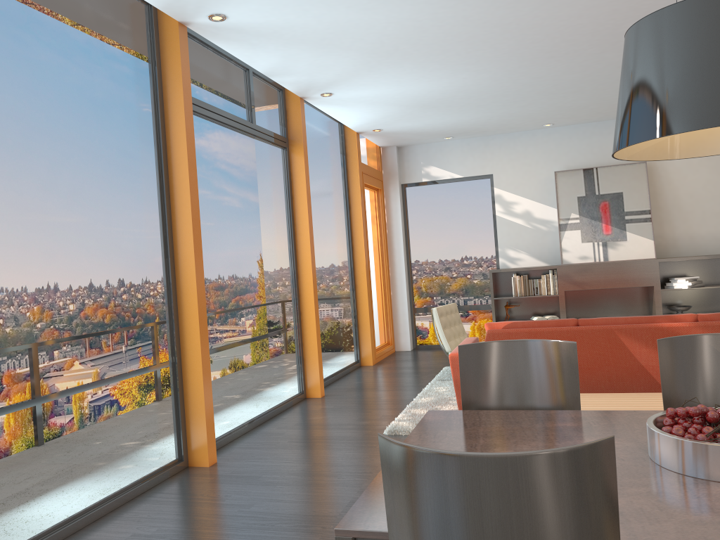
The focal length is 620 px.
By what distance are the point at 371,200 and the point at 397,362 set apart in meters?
2.44

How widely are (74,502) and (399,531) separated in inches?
110

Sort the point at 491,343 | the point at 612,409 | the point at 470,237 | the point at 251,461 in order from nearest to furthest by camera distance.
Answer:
the point at 491,343 < the point at 612,409 < the point at 251,461 < the point at 470,237

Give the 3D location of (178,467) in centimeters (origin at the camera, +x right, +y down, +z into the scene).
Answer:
(-125, 141, 431)

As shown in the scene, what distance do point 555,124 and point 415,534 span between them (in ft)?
27.6

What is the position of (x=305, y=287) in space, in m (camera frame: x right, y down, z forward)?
(-0.57, 0.24, 6.53)

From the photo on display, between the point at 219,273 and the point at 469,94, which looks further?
the point at 469,94

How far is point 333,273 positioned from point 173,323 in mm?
3485

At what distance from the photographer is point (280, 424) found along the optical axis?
18.0 feet

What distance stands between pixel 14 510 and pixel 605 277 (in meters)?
7.19

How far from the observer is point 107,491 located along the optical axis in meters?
3.68

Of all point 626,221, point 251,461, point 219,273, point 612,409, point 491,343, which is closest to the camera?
point 491,343

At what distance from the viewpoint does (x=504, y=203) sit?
923cm

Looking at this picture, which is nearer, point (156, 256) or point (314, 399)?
point (156, 256)

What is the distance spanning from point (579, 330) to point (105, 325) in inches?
123

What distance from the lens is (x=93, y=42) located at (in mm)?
3826

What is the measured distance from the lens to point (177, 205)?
4421 millimetres

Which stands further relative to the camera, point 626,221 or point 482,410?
point 626,221

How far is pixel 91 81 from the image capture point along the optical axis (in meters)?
3.79

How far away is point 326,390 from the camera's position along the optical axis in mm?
6864

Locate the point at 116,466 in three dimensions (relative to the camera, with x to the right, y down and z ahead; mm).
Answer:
(-1471, 1220, 3766)

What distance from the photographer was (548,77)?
645 centimetres

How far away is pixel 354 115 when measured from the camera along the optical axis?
24.5 feet
